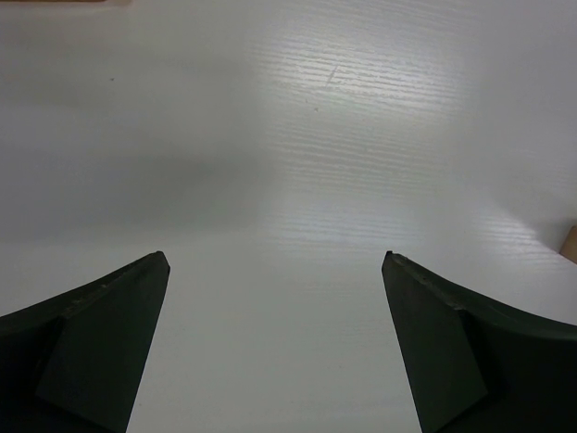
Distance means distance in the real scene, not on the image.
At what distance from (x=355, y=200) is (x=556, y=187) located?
0.174 m

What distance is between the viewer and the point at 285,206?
0.824 feet

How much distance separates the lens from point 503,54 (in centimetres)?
23.5

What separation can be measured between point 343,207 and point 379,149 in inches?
1.85

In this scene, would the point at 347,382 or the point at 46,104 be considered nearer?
the point at 46,104

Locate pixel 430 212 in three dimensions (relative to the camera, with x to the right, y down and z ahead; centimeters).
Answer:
(10.9, -0.3, 27.8)

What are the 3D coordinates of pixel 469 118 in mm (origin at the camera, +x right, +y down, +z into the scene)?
(126, -68, 250)

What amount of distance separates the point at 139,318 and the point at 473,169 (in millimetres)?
249

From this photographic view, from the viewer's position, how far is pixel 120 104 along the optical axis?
0.669 ft

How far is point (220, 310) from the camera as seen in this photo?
277mm

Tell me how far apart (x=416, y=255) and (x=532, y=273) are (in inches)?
5.03

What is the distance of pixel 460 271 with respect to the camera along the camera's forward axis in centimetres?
31.0

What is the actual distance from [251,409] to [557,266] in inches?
12.28

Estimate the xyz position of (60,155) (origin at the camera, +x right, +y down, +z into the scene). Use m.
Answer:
(-0.132, -0.035, 0.209)

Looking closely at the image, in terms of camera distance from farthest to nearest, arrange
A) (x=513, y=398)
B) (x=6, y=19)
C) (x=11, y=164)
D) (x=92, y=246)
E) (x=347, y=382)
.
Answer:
(x=347, y=382) > (x=92, y=246) > (x=11, y=164) > (x=6, y=19) > (x=513, y=398)

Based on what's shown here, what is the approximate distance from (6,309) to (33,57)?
0.165 m

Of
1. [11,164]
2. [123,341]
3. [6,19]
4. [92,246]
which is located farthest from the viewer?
[92,246]

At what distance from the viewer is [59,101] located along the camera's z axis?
19.7cm

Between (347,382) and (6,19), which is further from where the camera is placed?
(347,382)

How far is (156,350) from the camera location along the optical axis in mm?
281

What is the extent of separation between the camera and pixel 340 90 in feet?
0.738

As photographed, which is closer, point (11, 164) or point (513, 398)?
point (513, 398)

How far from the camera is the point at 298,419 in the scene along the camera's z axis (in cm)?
35.0
